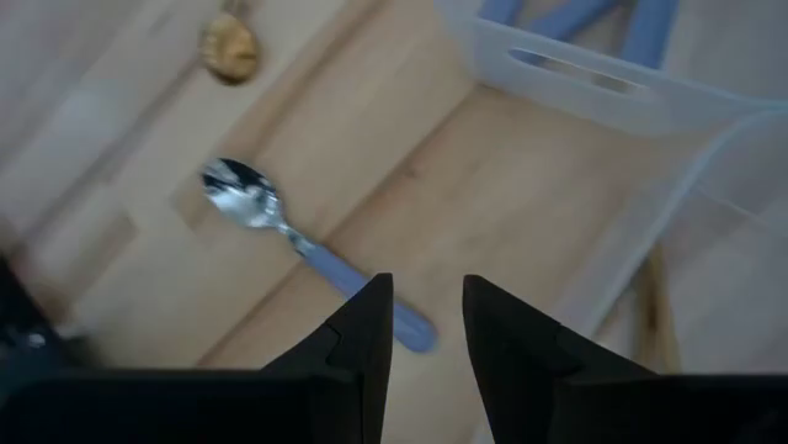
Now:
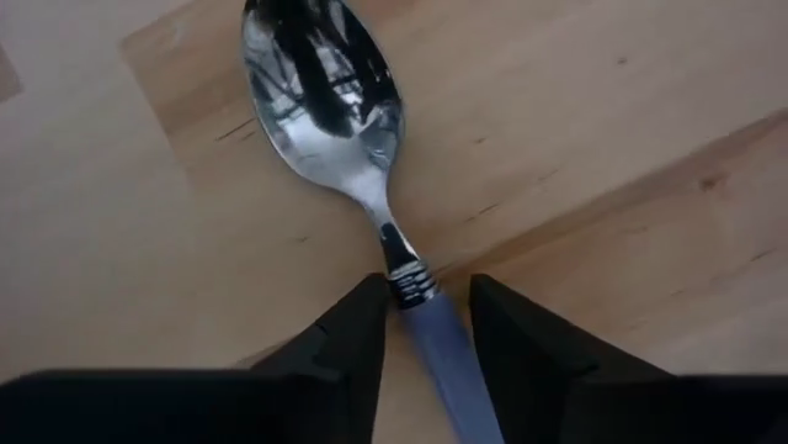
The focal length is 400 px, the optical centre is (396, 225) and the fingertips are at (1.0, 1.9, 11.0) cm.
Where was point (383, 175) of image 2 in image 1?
[275, 216]
